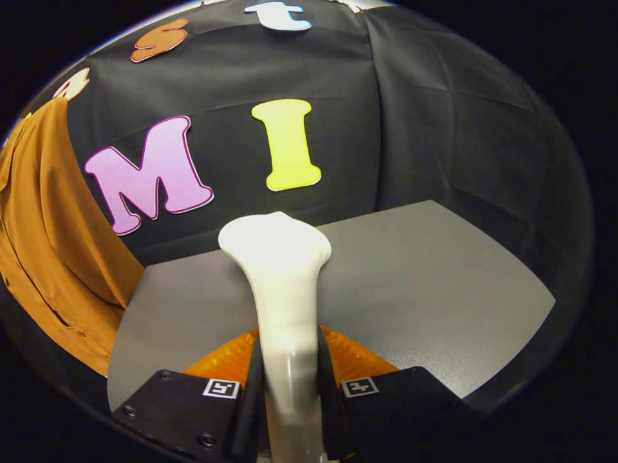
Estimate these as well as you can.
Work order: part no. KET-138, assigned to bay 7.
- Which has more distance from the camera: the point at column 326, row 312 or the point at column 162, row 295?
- The point at column 162, row 295, I'd say.
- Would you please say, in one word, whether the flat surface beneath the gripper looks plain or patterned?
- Plain
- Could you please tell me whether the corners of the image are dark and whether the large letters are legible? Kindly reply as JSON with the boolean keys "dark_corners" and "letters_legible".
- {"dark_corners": true, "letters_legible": true}
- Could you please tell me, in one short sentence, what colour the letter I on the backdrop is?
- The letter I is yellow.
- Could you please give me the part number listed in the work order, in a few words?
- Part no. KET-138
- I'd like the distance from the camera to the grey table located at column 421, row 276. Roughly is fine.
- Estimated at 197 mm.
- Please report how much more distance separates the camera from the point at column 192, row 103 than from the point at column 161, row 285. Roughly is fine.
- 181 mm more distance.
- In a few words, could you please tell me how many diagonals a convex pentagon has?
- Five diagonals
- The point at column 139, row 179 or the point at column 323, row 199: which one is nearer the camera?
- The closer one is the point at column 139, row 179.
